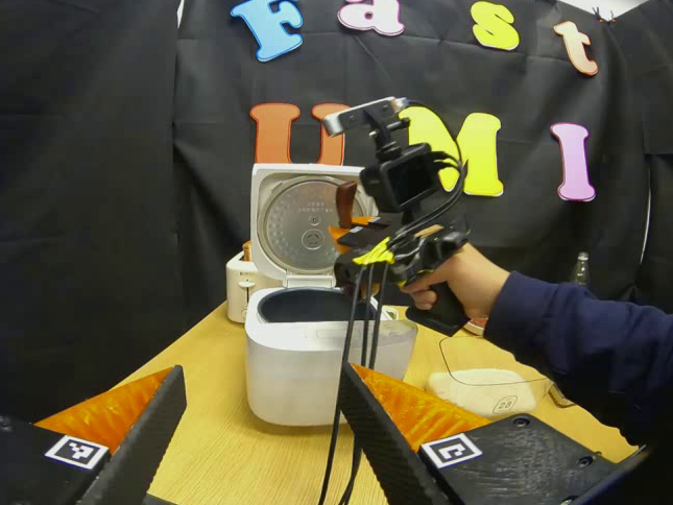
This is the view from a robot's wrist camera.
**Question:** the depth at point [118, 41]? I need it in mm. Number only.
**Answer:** 597

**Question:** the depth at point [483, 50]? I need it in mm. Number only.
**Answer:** 819

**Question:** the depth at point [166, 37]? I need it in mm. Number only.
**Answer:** 745

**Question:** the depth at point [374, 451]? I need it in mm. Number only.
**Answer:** 103

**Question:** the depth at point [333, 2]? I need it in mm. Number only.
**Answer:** 818

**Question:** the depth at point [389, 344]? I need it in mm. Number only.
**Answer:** 375

